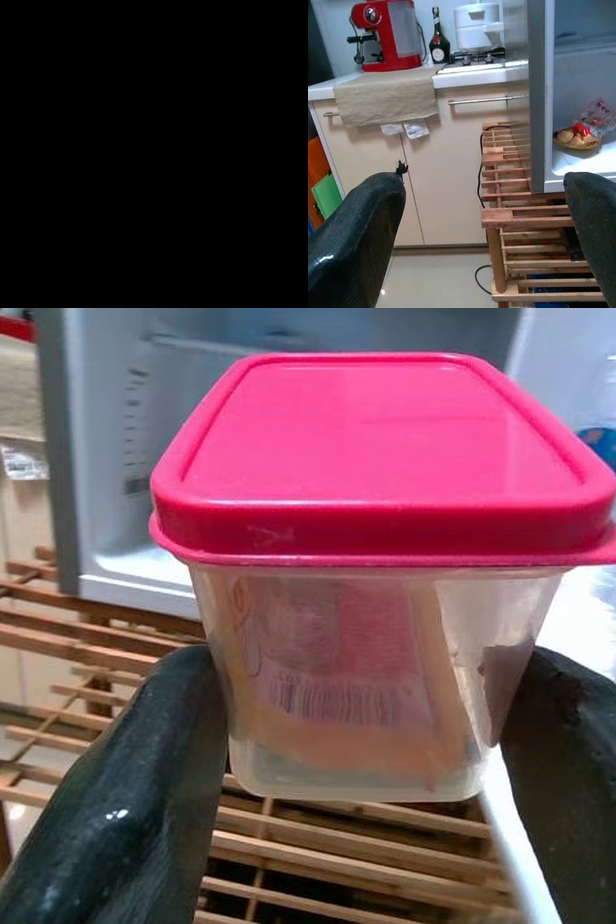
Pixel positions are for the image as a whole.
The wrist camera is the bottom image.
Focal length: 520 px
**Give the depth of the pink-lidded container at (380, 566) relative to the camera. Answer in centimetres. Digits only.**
6.4

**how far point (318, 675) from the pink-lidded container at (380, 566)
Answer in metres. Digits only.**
0.030

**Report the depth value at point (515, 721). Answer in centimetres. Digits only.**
9.5

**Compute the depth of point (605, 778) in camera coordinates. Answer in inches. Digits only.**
2.5

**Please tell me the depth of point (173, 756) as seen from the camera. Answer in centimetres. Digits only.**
6.5

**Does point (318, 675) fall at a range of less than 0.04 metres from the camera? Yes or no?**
No

